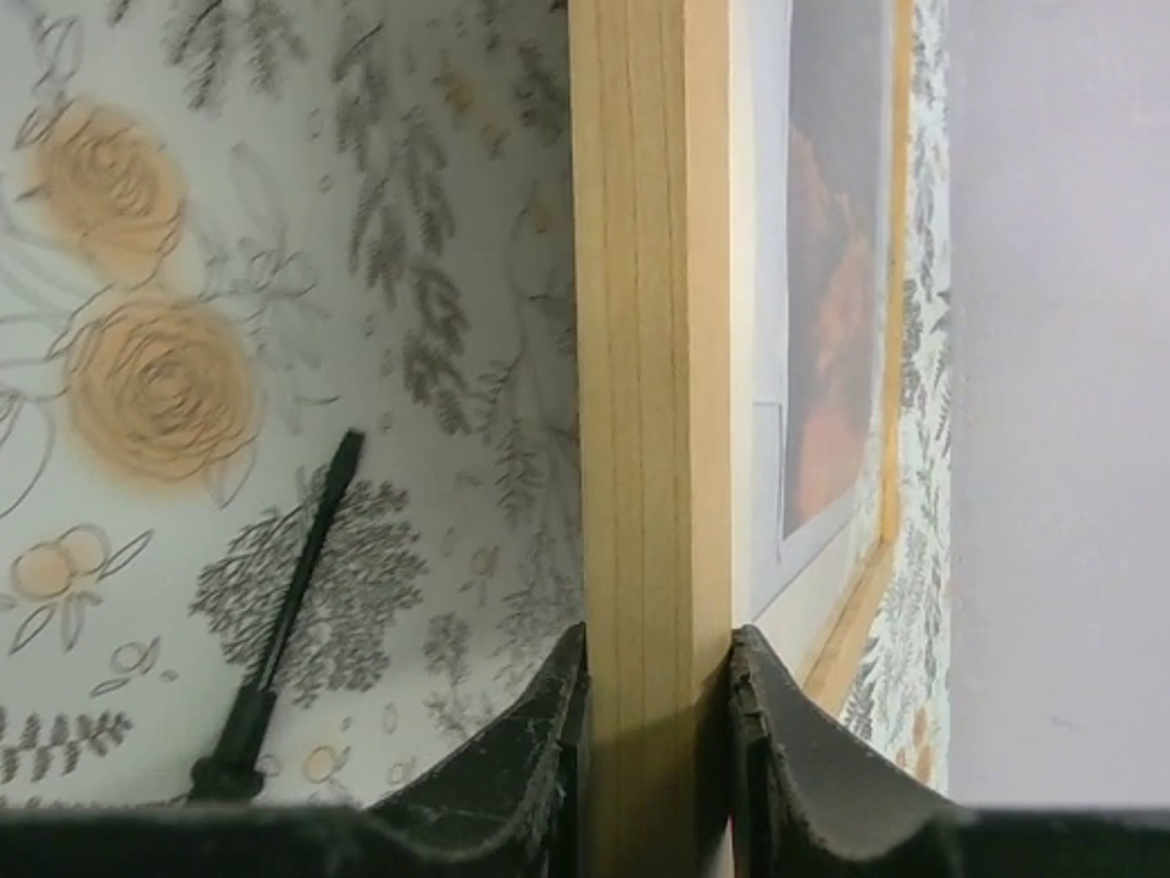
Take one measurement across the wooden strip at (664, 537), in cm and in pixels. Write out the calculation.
Physical span ≈ 2.0 cm
Opposite edges: (584, 539), (728, 537)
Span in pixels = √((728 - 584)² + (539 - 537)²) = 144 px
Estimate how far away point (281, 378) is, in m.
0.20
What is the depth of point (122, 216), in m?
0.17
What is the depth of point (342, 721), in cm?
22.7
